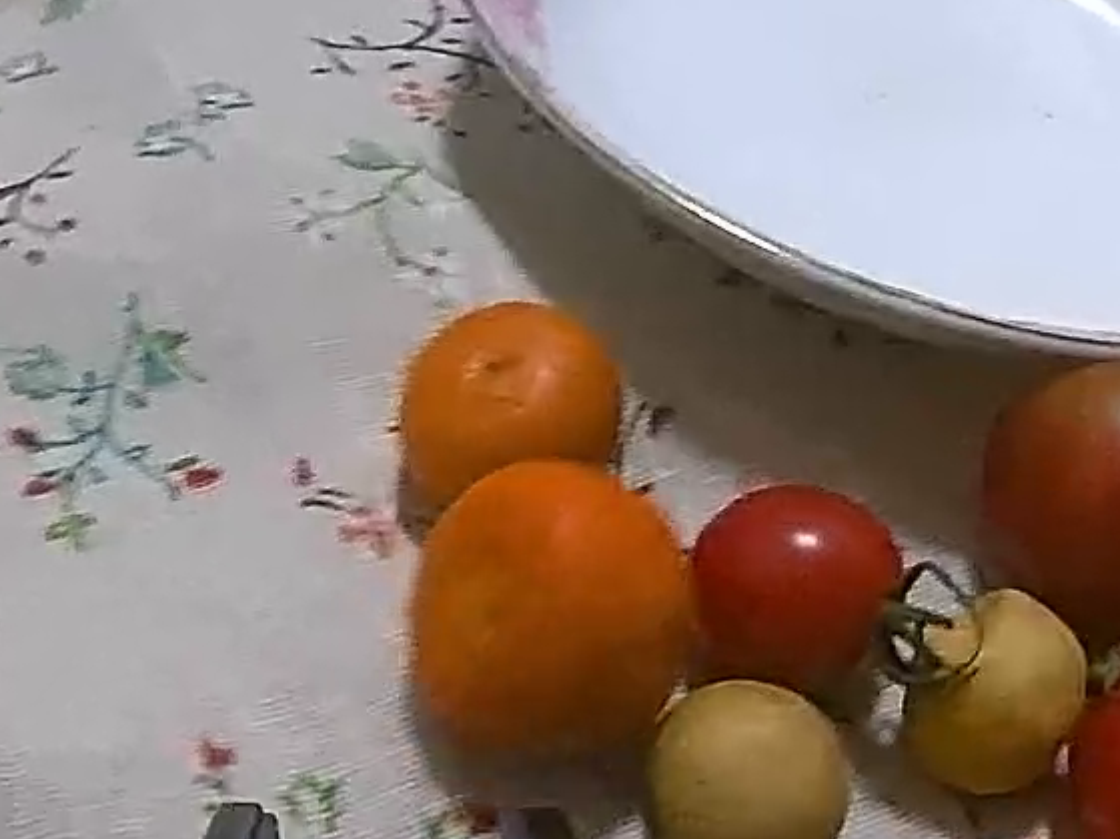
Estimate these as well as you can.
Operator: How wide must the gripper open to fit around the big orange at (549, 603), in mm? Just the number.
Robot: 33
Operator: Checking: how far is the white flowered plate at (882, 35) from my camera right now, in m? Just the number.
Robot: 0.284
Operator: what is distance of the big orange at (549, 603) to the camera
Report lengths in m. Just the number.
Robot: 0.170
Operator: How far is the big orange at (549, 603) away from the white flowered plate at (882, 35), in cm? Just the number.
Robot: 17.5
